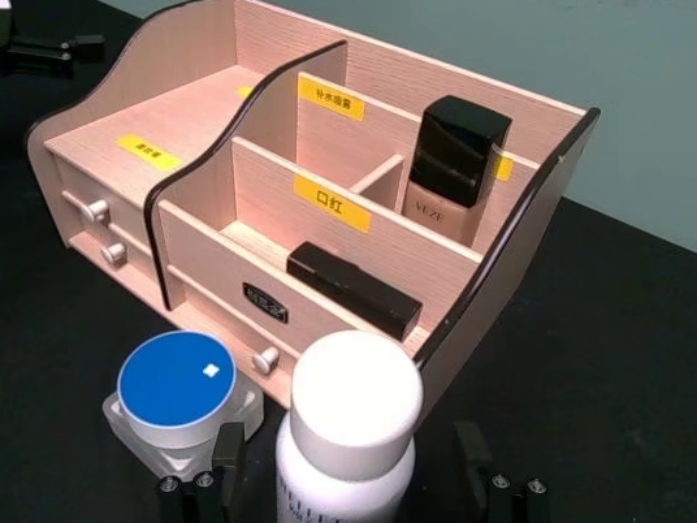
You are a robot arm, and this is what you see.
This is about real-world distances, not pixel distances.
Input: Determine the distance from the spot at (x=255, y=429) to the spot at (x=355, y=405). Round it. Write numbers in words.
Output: sixteen centimetres
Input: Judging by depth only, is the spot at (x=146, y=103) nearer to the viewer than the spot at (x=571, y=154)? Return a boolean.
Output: false
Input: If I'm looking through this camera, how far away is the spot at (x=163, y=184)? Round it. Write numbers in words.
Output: twenty-seven centimetres
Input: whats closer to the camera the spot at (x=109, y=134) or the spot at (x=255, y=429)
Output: the spot at (x=255, y=429)
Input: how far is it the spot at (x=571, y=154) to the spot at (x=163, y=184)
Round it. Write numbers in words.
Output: twenty-one centimetres
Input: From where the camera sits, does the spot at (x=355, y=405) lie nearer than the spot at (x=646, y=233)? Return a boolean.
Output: true
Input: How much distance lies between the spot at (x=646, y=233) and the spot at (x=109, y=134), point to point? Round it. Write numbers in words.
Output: forty-two centimetres
